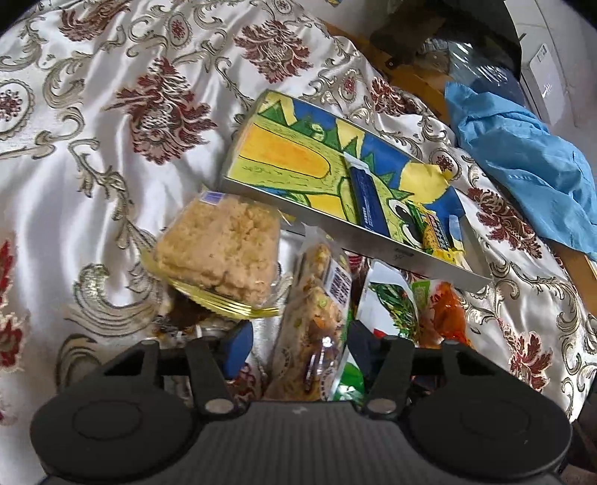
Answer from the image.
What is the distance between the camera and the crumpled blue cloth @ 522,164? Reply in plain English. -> Approximately 42.2 cm.
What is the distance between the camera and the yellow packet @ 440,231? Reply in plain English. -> Approximately 35.3 cm.
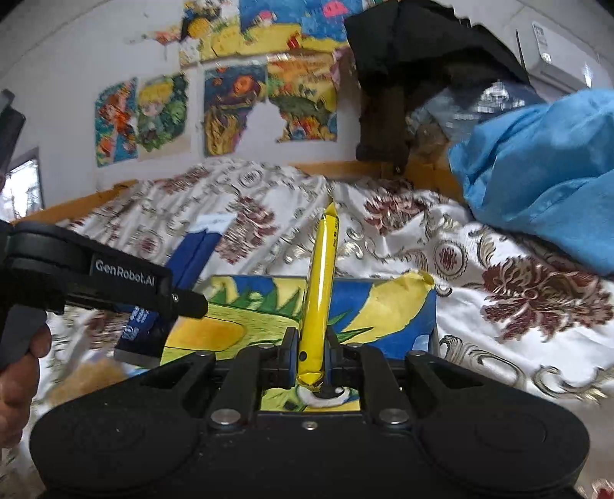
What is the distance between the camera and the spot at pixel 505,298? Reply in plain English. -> Approximately 26.5 cm.
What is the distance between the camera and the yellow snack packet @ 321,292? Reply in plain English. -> Approximately 13.7 cm.
